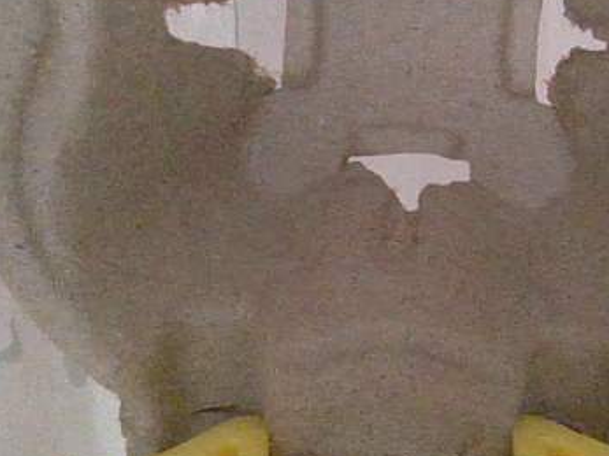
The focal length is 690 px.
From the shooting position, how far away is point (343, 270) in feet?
0.308

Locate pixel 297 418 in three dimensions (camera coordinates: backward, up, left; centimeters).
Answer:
(-8.5, -2.3, 0.1)

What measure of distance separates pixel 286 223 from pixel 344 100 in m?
0.022

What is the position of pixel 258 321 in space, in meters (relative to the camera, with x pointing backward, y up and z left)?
(-0.092, -0.012, 0.006)

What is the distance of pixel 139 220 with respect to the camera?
9.9 cm

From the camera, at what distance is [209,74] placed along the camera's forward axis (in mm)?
102

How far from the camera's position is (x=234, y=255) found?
10.0 cm

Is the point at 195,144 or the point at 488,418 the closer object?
the point at 488,418

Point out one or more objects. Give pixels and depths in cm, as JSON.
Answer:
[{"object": "moulded pulp cup carrier", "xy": [404, 132], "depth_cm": 10.8}]

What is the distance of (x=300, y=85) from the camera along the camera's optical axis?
0.107 m

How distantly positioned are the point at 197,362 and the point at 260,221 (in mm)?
22

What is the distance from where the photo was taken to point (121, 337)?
0.093 metres

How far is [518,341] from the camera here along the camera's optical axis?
0.086m

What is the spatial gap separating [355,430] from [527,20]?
6.4 centimetres

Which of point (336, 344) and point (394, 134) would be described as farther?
point (394, 134)

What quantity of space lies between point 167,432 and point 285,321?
22mm

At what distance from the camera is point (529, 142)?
10.4cm
